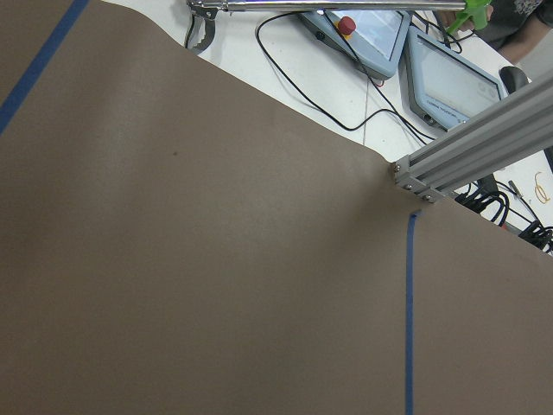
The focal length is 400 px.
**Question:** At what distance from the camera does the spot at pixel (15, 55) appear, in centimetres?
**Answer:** 30.2 cm

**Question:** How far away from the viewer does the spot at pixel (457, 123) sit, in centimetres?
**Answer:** 76.8 cm

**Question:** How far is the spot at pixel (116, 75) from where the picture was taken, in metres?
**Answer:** 0.340 m

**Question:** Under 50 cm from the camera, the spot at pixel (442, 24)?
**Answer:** no

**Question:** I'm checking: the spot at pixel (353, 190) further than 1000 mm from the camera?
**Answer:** no

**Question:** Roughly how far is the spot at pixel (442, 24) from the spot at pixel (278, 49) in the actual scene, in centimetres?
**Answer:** 53.1 cm

